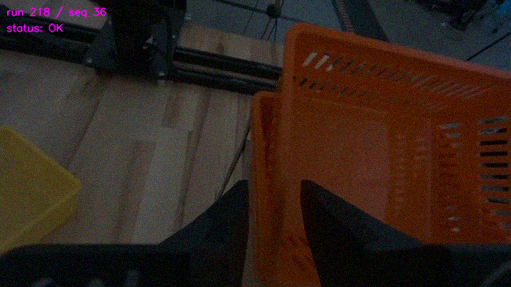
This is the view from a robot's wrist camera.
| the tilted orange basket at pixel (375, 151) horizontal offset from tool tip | Right by 3.3 inches. |
